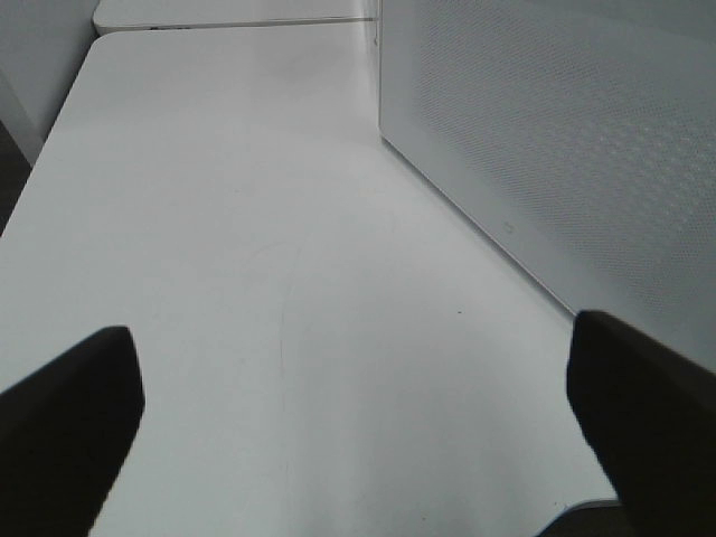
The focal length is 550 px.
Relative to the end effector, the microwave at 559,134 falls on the right.
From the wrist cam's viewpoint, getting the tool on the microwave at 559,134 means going up.
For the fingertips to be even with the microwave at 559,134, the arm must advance two hundred forty-one millimetres.
